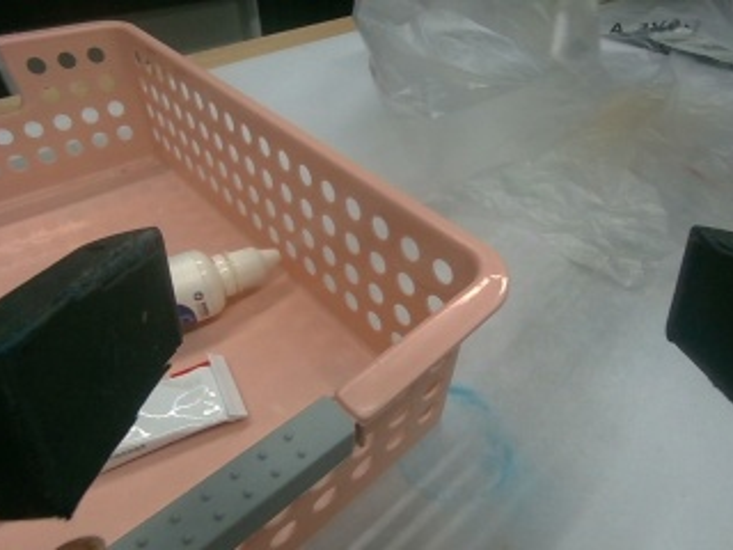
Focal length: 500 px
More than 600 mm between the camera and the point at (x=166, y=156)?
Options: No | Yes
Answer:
No
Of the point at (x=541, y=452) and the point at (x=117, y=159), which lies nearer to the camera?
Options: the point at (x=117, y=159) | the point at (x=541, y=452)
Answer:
the point at (x=541, y=452)
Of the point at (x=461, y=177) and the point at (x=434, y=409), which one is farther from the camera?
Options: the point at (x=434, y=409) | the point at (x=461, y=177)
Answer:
the point at (x=461, y=177)
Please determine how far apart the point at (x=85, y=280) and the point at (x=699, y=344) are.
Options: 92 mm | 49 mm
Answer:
92 mm
